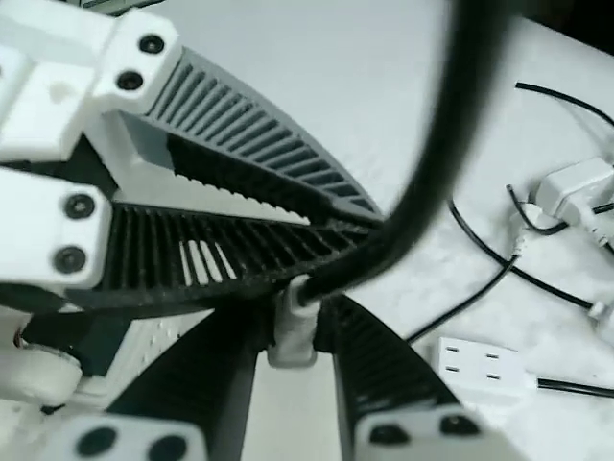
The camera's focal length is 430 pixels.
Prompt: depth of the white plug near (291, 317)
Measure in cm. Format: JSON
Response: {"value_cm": 11.1}

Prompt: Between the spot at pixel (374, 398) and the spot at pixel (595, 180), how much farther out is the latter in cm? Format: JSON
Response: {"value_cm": 22.7}

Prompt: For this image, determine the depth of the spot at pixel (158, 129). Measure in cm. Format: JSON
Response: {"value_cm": 10.4}

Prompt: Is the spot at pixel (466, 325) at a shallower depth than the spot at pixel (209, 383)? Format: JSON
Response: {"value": false}

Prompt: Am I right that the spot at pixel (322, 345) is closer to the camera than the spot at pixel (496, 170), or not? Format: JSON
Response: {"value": true}

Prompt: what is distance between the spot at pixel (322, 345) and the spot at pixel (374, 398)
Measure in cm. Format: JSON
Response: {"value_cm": 3.4}

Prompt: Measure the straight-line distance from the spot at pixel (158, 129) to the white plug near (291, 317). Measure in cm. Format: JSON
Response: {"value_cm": 5.7}

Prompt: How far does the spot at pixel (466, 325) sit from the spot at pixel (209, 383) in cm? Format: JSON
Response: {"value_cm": 23.0}

